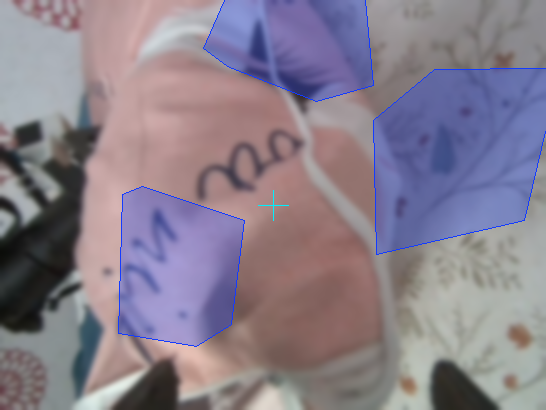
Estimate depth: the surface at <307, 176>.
approx. 11.7 cm
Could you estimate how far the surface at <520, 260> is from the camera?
approx. 17.1 cm
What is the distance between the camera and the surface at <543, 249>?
approx. 16.3 cm
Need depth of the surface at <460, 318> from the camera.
approx. 19.4 cm
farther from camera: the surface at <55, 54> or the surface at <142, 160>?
the surface at <55, 54>
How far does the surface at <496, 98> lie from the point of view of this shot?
approx. 18.5 cm
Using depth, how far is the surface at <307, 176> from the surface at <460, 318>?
approx. 15.2 cm
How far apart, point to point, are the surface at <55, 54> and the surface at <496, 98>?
approx. 64.0 cm
